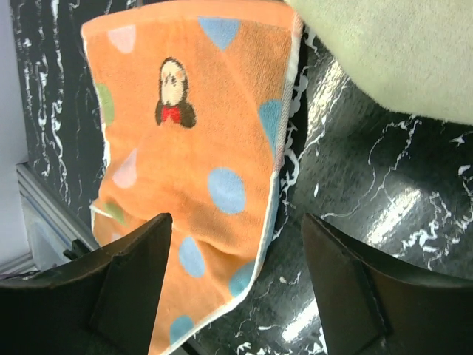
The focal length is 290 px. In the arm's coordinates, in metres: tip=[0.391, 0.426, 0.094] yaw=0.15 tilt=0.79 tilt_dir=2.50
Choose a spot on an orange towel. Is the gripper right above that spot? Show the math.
Orange towel: at (194, 77)
Going straight down, the gripper lands at: (301, 176)
Offset right in the image ≈ -0.088 m
Offset up in the image ≈ 0.069 m
Image right, in the arm's axes = (cos(yaw), sin(yaw)) = (cos(0.15), sin(0.15)) = (0.989, 0.149)
Image up, in the arm's axes = (-sin(yaw), cos(yaw)) = (-0.149, 0.989)
Move = offset right · image right + offset up · image up = -0.088 · (0.989, 0.149) + 0.069 · (-0.149, 0.989) = (-0.097, 0.055) m
New position = tip + move = (0.391, 0.426) + (-0.097, 0.055) = (0.294, 0.481) m
Distance to move = √((-0.097)² + 0.055²) = 0.112 m
Lined up (within 0.02 m)? 0.112 ≥ 0.02, so no
